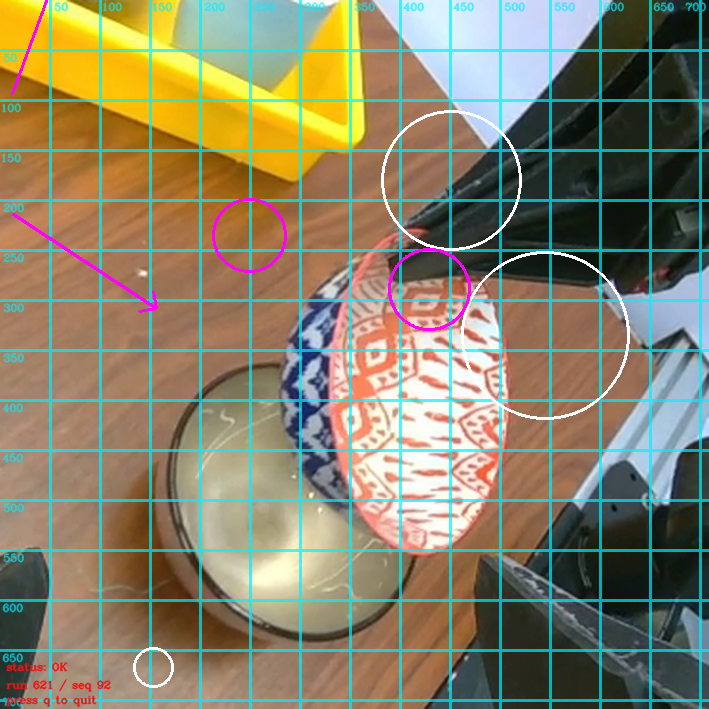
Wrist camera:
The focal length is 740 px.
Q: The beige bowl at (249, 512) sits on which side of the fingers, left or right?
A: Left.
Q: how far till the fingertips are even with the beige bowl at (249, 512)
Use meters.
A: 0.156 m.
